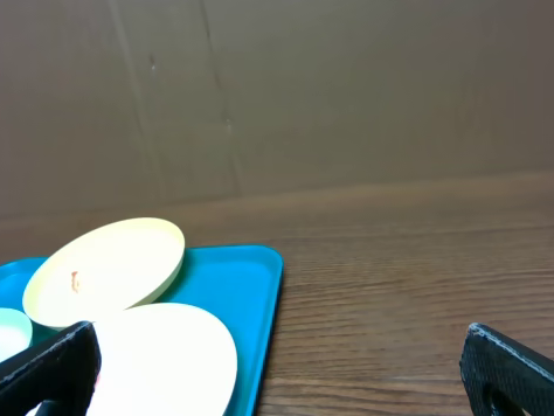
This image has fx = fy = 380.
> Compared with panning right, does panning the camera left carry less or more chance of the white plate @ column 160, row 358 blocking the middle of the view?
more
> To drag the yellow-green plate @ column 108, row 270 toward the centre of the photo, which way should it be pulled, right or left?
right
